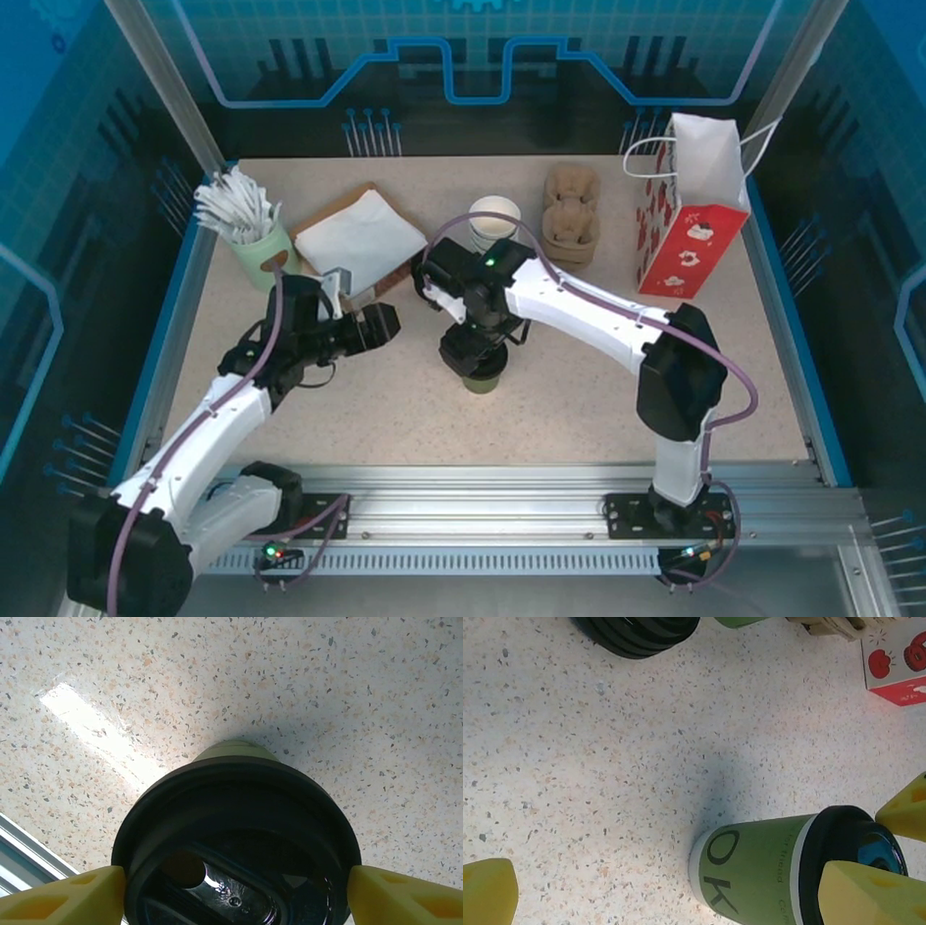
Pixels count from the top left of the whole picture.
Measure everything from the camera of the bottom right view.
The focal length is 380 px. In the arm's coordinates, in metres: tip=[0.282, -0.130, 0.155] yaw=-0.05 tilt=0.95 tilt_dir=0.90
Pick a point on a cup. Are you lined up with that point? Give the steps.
Cup: at (770, 881)
Where the gripper would land if lowered vertically: (499, 854)
Error right in the picture ≈ 0.120 m
Error up in the picture ≈ -0.013 m
Picture right, in the arm's axes = (cos(yaw), sin(yaw)) = (cos(-0.05), sin(-0.05)) = (0.999, -0.050)
Picture up, in the arm's axes = (-sin(yaw), cos(yaw)) = (0.050, 0.999)
Move = error right × picture right + error up × picture up = 0.120 × (0.999, -0.050) + (-0.013) × (0.050, 0.999) = (0.119, -0.019) m
Target = tip + move = (0.282, -0.130) + (0.119, -0.019) = (0.401, -0.149) m
Length of the move = √(0.119² + (-0.019)²) = 0.121 m
Lined up (within 0.02 m)? 0.121 ≥ 0.02, so no
